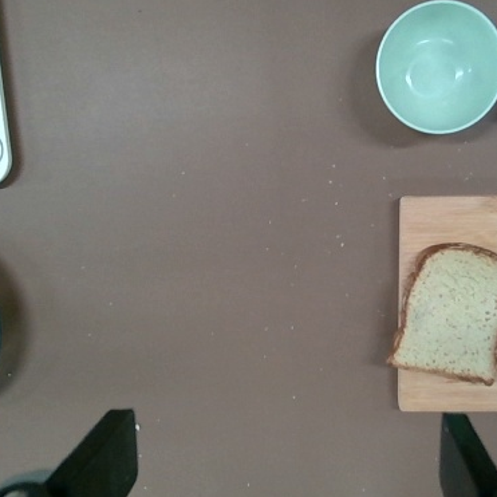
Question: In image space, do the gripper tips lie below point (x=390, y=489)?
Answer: no

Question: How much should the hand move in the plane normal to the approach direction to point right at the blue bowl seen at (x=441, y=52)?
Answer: right: 12.6 cm / up: 19.9 cm

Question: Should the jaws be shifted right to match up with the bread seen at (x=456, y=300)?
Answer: yes

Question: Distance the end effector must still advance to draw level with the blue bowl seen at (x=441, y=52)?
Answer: 36.7 cm

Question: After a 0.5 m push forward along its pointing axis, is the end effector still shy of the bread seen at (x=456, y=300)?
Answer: no

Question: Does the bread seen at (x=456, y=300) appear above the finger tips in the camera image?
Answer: yes

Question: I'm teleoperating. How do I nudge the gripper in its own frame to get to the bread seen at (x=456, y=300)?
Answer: right: 14.6 cm / down: 4.9 cm / forward: 36.5 cm

